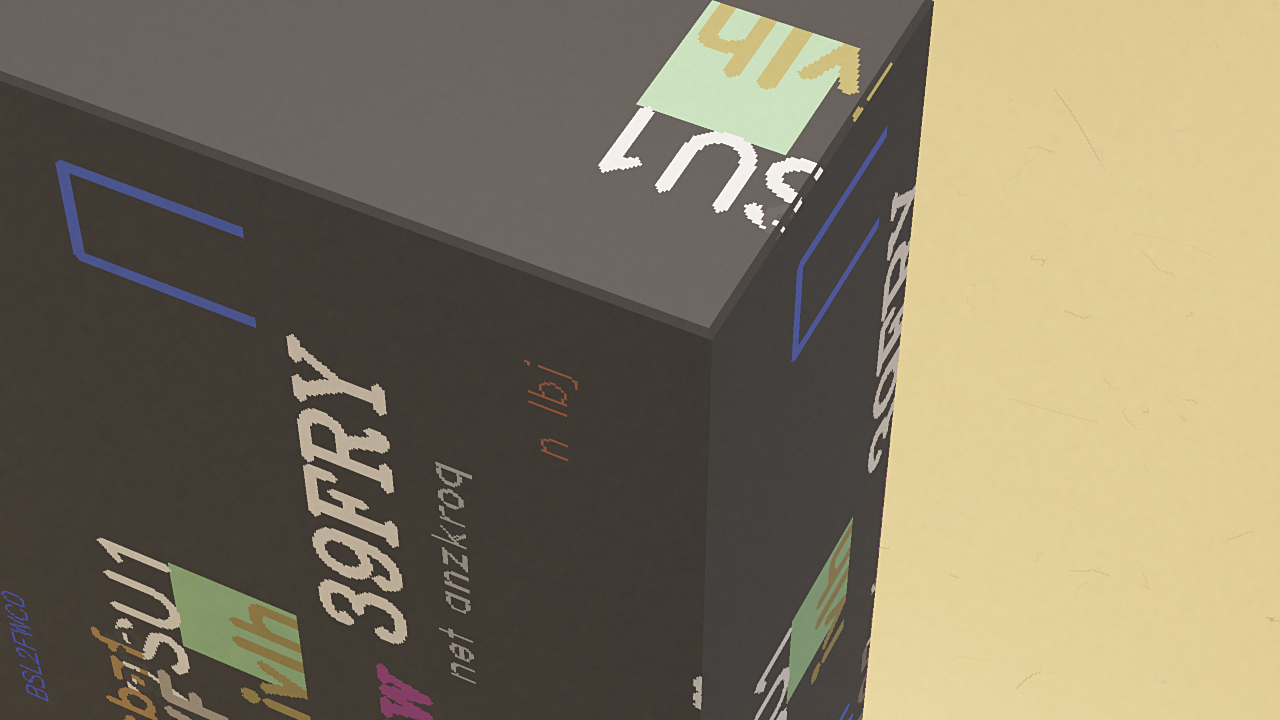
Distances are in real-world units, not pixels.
As the crow flies, the spot at (663, 140) to the spot at (381, 325) is 4.0 cm.
Seen from the camera, the spot at (1225, 496) lies further off than the spot at (151, 671) by about 15.3 cm.
The direct distance between the spot at (188, 271) and the spot at (548, 417) works out to 4.9 cm.
The camera is separated from the spot at (188, 271) by 35.8 cm.
